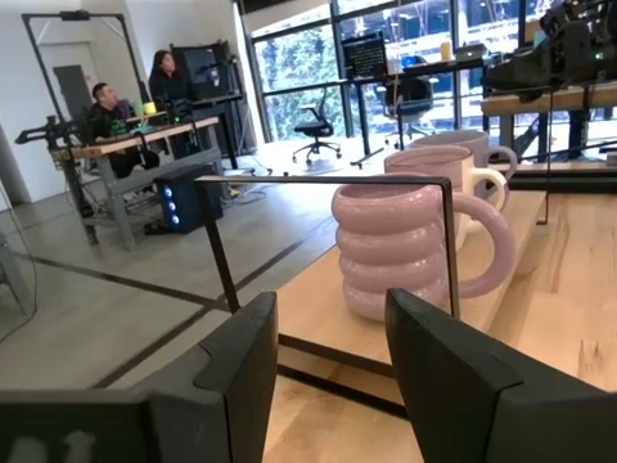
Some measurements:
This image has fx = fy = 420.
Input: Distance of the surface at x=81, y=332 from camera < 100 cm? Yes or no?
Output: No
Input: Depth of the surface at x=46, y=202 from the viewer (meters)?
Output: The surface at x=46, y=202 sits about 5.432 m away.
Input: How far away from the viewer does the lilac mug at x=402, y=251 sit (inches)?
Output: The camera is 12.0 in from the lilac mug at x=402, y=251.
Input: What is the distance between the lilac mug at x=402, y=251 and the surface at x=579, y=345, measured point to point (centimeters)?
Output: Roughly 17.9 cm in a straight line.
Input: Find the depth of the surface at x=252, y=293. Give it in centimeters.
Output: Around 229.4 cm.
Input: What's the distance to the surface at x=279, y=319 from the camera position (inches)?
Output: That's 14.7 in.
